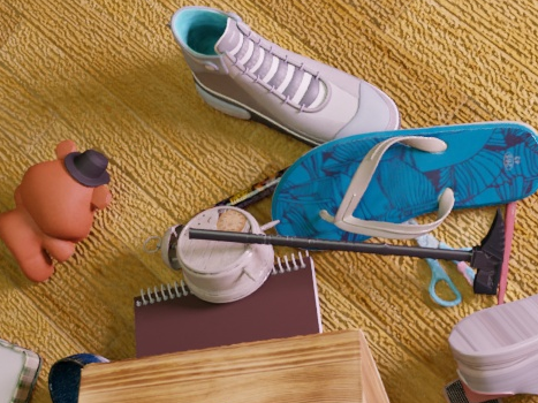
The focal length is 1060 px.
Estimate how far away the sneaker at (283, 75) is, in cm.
112.9
